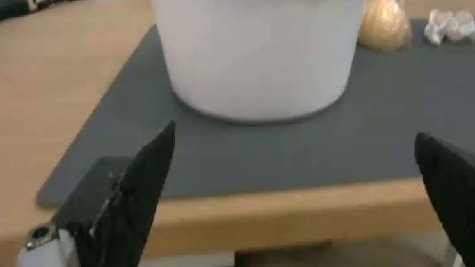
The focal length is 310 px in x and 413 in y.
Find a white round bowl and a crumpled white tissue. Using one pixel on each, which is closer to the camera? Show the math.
White round bowl: pixel (258, 31), depth ~ 23.1 cm
Crumpled white tissue: pixel (452, 26), depth ~ 45.6 cm
Compare the depths: 23.1 < 45.6
Closer to the camera: white round bowl
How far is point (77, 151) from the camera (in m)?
0.247
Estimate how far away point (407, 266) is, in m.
1.221
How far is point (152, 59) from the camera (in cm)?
40.0
